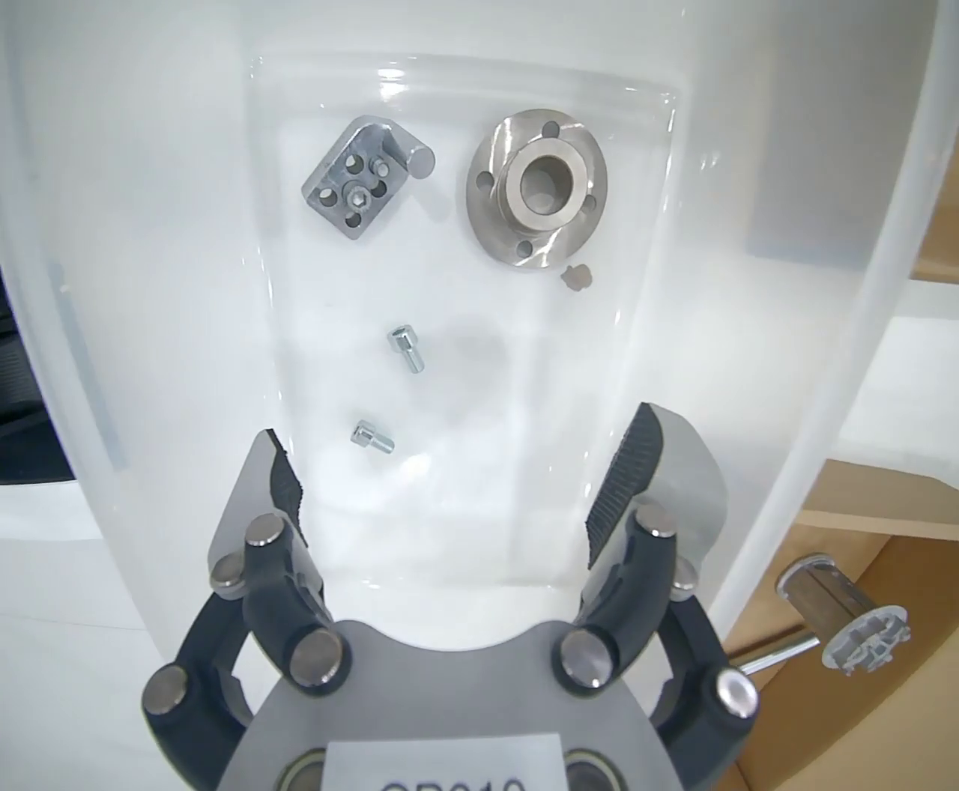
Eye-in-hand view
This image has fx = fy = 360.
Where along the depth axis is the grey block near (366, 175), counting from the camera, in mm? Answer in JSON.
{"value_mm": 139}

